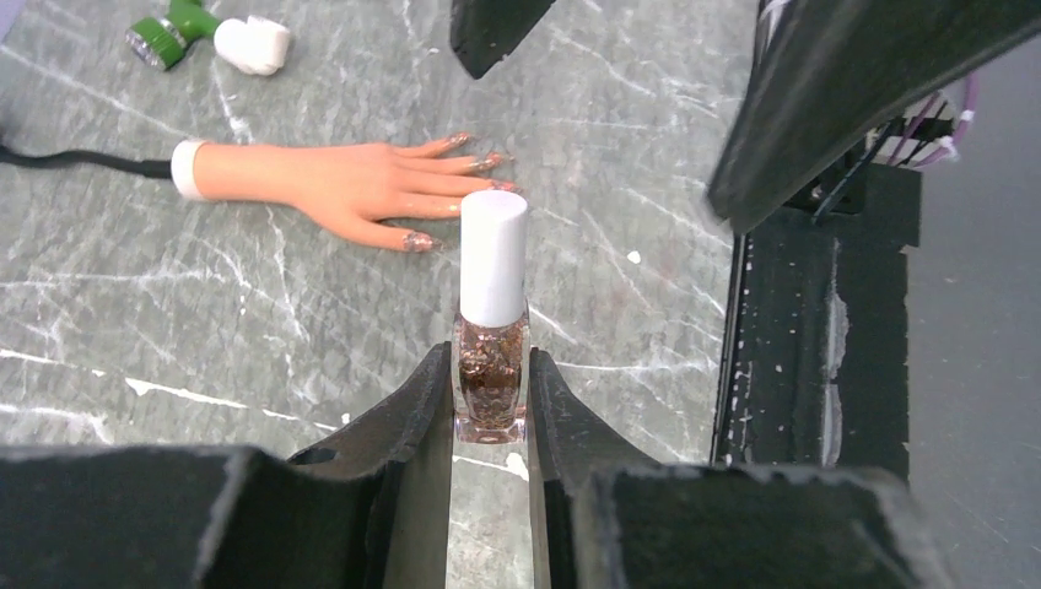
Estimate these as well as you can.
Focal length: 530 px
Q: narrower than 4 cm, the small brown glitter polish bottle located at x=489, y=338? (yes/no)
A: yes
